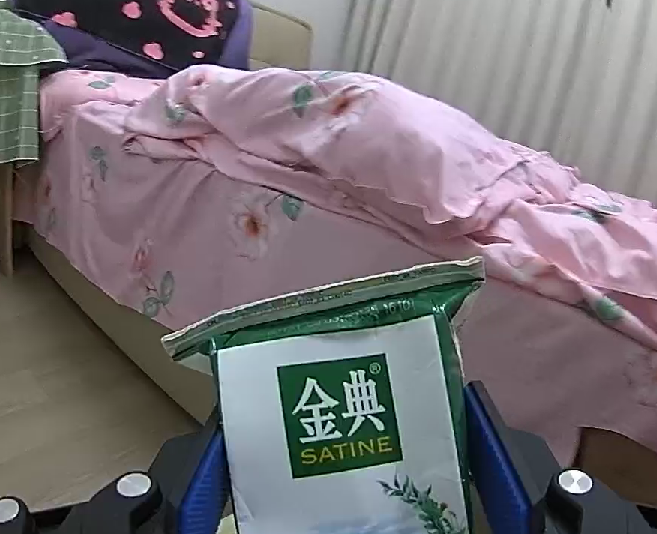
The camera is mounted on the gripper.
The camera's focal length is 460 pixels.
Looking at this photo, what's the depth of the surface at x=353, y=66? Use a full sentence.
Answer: In this image, the depth of the surface at x=353, y=66 is roughly 255.2 cm.
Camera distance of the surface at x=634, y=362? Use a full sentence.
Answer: The photo places the surface at x=634, y=362 at a depth of 41.3 cm.
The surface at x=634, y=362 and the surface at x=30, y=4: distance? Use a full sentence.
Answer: The surface at x=634, y=362 and the surface at x=30, y=4 sit about 178.2 cm from each other.
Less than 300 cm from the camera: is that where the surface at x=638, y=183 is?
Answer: Yes
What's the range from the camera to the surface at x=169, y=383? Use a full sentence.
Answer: Measured from the camera, the surface at x=169, y=383 is 91.2 cm away.
